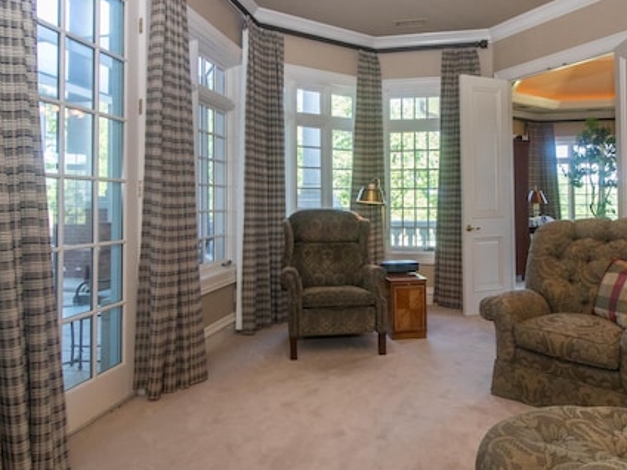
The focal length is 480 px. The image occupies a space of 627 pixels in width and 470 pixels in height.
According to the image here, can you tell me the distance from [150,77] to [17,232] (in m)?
1.36

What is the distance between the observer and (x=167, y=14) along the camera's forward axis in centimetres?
275

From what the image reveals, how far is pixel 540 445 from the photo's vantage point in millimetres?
1124

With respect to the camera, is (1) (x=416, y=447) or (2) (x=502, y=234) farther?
(2) (x=502, y=234)

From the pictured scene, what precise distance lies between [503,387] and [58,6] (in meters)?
2.84

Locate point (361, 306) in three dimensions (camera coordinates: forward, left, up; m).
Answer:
(3.40, -0.35, -0.51)

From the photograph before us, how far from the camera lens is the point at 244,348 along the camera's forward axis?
3.63 m

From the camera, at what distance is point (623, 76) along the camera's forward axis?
337 cm

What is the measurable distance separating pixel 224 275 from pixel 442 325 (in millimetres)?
1909

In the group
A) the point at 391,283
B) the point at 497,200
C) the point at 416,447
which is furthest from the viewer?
the point at 497,200

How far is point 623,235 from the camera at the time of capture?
2549 mm

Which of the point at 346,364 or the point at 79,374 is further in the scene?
the point at 346,364

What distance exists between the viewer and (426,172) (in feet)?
16.8

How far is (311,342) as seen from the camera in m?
3.73

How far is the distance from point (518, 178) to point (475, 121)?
3017 millimetres

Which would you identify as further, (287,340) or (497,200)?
(497,200)

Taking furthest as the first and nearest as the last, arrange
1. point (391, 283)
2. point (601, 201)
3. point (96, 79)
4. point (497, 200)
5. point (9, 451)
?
point (601, 201) → point (497, 200) → point (391, 283) → point (96, 79) → point (9, 451)

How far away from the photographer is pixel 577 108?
23.3 ft

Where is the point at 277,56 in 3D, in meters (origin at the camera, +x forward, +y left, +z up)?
(4.29, 0.31, 1.58)

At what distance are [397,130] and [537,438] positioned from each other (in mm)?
4320

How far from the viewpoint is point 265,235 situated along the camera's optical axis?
4.13m

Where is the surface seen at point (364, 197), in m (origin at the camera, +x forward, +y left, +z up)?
(4.17, -0.46, 0.33)

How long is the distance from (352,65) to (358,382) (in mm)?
3312
